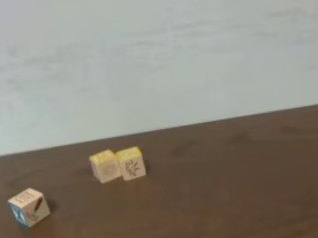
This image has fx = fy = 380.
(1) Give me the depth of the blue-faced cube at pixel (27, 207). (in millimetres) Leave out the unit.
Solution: 414
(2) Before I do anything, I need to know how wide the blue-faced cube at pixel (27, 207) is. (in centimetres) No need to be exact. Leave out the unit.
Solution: 4
